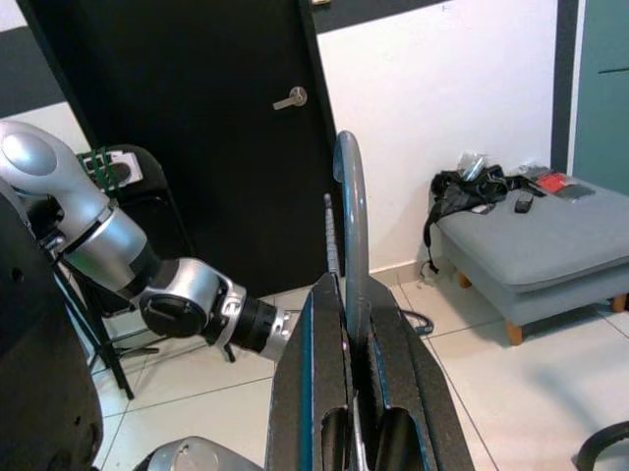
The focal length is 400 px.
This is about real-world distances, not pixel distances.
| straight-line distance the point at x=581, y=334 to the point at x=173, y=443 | 108.3 cm |
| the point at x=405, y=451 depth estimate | 6.6 cm |
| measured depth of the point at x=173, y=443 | 44.3 cm |
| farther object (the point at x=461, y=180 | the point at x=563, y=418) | the point at x=461, y=180 |
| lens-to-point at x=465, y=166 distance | 138.5 cm |
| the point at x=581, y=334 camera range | 107.2 cm |
